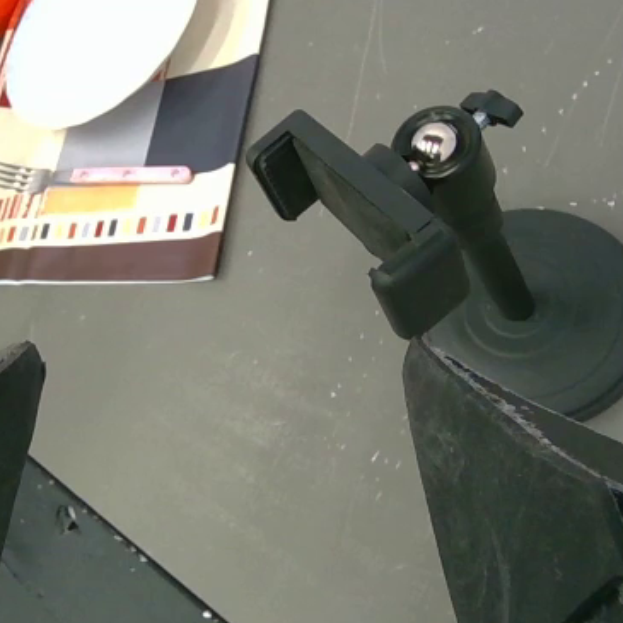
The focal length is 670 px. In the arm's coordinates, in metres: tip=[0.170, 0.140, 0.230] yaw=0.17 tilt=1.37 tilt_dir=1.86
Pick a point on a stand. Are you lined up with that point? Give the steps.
Stand: pixel (548, 318)
Spot straight below the gripper: (457, 485)
Error right in the picture ~ 0.058 m
Error up in the picture ~ 0.069 m
Picture right, in the arm's axes = (cos(yaw), sin(yaw)) = (cos(0.17), sin(0.17)) = (0.986, 0.169)
Picture up, in the arm's axes = (-sin(yaw), cos(yaw)) = (-0.169, 0.986)
Move = error right * picture right + error up * picture up = 0.058 * (0.986, 0.169) + 0.069 * (-0.169, 0.986) = (0.046, 0.078) m
Target = tip + move = (0.170, 0.140) + (0.046, 0.078) = (0.216, 0.218) m
Length of the move = sqrt(0.046**2 + 0.078**2) = 0.091 m
Lined up (within 0.02 m)? 0.091 >= 0.02, so no
